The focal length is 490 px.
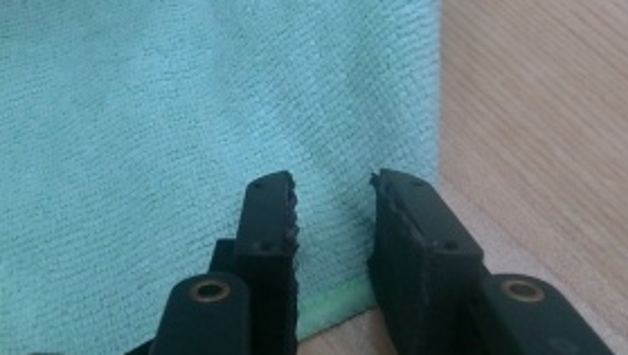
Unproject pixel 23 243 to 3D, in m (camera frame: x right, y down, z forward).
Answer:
(-0.064, 0.015, 0.104)

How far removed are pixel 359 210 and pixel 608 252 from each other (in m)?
0.057

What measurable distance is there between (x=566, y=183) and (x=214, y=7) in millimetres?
101

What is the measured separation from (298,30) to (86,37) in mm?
67

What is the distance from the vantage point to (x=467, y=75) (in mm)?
132

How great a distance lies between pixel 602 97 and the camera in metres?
0.126

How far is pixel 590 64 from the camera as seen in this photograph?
0.427 feet

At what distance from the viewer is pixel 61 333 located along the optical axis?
9.4 cm

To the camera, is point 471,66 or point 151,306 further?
point 471,66

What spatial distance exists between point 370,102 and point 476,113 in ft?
0.128

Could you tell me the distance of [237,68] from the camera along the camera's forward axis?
122 mm

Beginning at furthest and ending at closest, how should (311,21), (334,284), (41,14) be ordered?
(41,14)
(311,21)
(334,284)

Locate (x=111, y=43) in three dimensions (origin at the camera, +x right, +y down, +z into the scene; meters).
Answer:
(-0.057, -0.038, 0.136)

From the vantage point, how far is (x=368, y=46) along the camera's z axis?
104mm

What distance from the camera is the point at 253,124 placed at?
112mm

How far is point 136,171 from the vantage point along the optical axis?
109 mm

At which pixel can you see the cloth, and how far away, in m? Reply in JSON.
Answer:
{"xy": [154, 84], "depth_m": 0.124}
